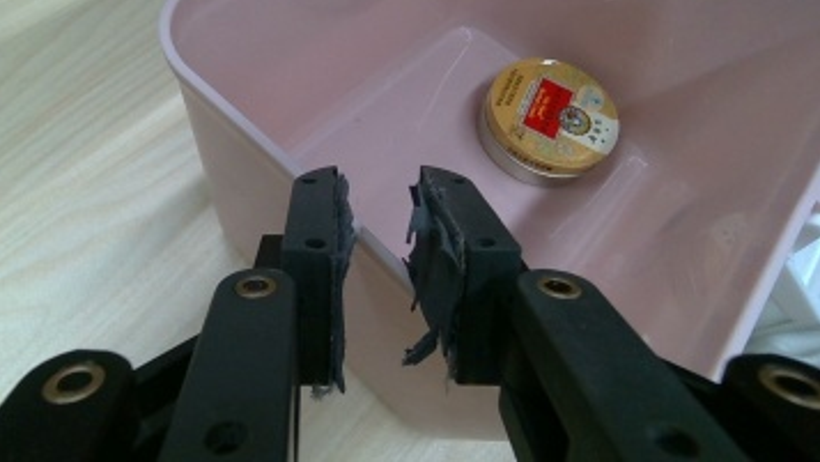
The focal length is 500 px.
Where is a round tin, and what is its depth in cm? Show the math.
Pixel: (550, 116)
Edges: (487, 93), (607, 153)
Span in pixels = √((607 - 487)² + (153 - 93)²) = 134 px
Physical span ≈ 6.7 cm
Depth = focal length × physical span / span in pixels = 500 × 6.7 / 134 = 25.0 cm
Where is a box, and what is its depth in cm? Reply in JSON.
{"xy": [343, 31], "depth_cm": 21.9}
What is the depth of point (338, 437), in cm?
20.2
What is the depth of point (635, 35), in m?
0.25
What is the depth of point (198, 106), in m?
0.11
